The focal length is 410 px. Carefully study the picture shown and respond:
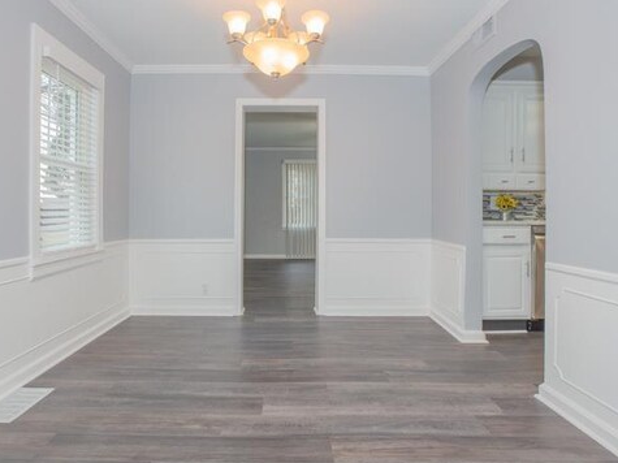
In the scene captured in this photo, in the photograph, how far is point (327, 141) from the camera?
4338 mm

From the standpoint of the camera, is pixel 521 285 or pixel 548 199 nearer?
pixel 548 199

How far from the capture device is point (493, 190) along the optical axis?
427 cm

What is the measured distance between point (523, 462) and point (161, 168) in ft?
12.4

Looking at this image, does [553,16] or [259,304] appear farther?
[259,304]

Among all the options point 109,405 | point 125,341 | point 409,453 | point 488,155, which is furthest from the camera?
point 488,155

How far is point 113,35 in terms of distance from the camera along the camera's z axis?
11.2 ft

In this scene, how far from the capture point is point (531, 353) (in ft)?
11.0

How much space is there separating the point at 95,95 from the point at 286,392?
287cm

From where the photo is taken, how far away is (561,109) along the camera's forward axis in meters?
2.35

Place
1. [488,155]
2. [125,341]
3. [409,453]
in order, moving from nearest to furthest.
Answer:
[409,453], [125,341], [488,155]

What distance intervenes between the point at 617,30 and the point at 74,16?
344 cm

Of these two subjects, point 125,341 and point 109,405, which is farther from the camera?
point 125,341

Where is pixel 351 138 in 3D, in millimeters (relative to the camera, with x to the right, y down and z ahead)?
(445, -987, 4356)

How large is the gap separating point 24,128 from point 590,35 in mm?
3238

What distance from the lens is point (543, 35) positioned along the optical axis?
2.48 metres

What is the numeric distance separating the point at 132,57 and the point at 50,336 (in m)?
2.68

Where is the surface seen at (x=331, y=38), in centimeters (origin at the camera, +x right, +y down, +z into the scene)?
(19, -167, 352)

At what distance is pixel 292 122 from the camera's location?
711 centimetres

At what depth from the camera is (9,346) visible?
240cm

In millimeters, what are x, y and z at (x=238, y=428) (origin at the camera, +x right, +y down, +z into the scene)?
(-359, 993, 2110)

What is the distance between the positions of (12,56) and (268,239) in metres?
7.56

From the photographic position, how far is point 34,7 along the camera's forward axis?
254 centimetres
